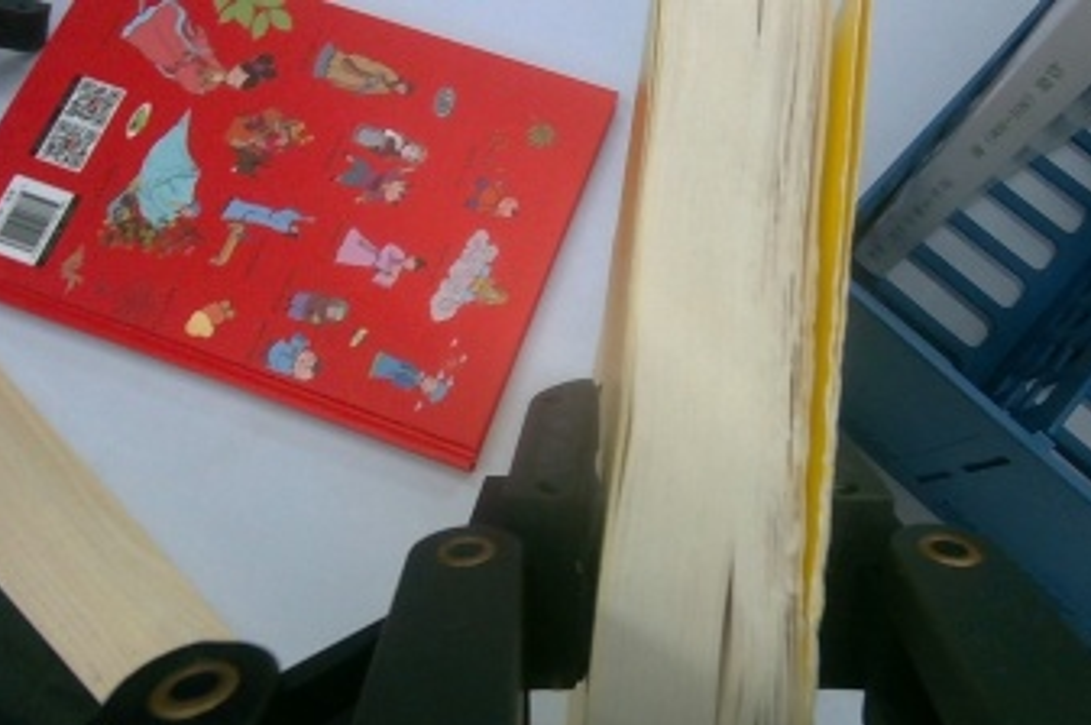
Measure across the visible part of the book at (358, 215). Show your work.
Physical size ≈ 24.2 cm
Endpoints: (20, 92), (546, 283)
Size in the image = √((546 − 20)² + (283 − 92)²) = 560 px
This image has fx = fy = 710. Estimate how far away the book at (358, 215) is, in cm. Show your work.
Distance = focal length × physical size ÷ size in the image = 710 × 24.2 ÷ 560 = 30.7 cm
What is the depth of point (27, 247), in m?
0.285
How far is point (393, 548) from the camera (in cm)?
27.4
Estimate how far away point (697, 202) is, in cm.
7.4
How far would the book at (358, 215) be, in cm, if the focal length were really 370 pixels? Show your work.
Distance = focal length × physical size ÷ size in the image = 370 × 24.2 ÷ 560 = 16.0 cm
